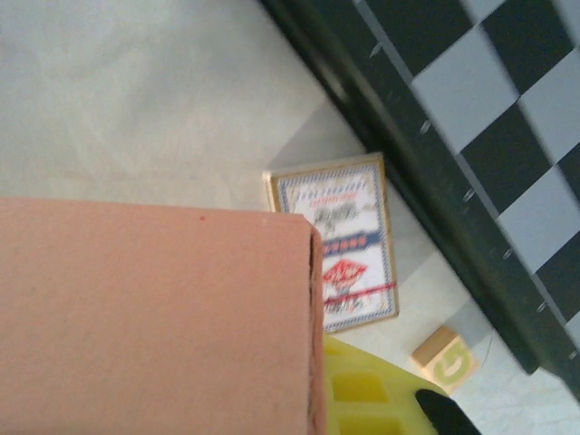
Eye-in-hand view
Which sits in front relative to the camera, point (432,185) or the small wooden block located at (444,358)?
The closer one is point (432,185).

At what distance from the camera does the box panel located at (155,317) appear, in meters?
It's about 0.052 meters away.

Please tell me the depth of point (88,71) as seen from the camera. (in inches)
Roughly 6.3 inches from the viewpoint.

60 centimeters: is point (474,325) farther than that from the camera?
No

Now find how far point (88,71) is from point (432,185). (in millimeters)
That's roughly 166 millimeters.

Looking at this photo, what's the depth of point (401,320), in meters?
Looks like 0.217 meters.

